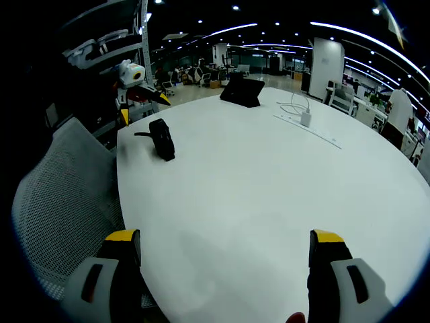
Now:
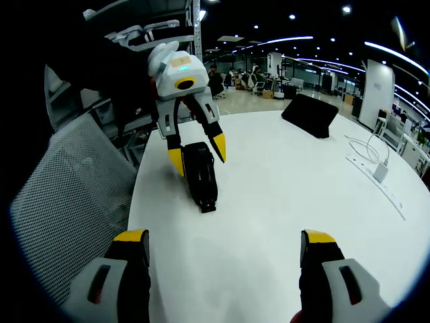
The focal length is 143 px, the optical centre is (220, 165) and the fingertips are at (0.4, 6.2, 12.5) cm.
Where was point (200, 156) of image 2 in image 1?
[161, 128]
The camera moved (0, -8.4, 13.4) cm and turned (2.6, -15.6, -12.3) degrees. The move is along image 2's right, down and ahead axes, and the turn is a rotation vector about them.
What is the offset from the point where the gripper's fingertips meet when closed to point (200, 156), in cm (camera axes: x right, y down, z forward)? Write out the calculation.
In image 1: (161, 128)
Lens distortion: too large to triangulate
Depth ≈ 20.7 cm
Right of the camera = (x − centre x) × depth ÷ focal length = (200 − 220) × 20.7 ÷ 143 = -2.9 cm
Down from the camera = (y − centre y) × depth ÷ focal length = (156 − 165) × 20.7 ÷ 143 = -1.3 cm
From the fingertips = (right, down, depth) − fingertips = (-2.9, -1.3, 20.7) − (0.4, 6.2, 12.5) = (-3.3, -7.5, 8.2) cm
Between the fingers? no
